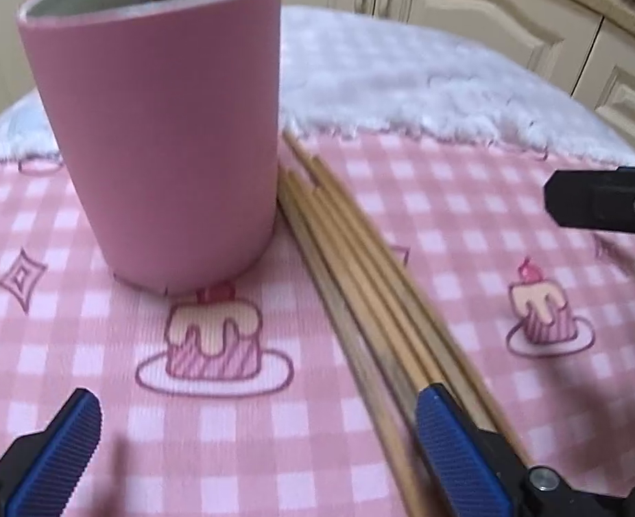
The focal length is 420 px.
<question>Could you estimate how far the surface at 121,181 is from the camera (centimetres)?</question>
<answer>~11.4 cm</answer>
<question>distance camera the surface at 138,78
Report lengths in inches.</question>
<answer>~3.5 in</answer>
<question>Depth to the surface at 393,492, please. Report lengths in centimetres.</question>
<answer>~12.2 cm</answer>
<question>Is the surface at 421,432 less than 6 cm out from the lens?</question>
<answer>no</answer>
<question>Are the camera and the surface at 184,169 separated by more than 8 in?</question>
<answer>no</answer>
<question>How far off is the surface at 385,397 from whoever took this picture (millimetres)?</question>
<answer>~142 mm</answer>
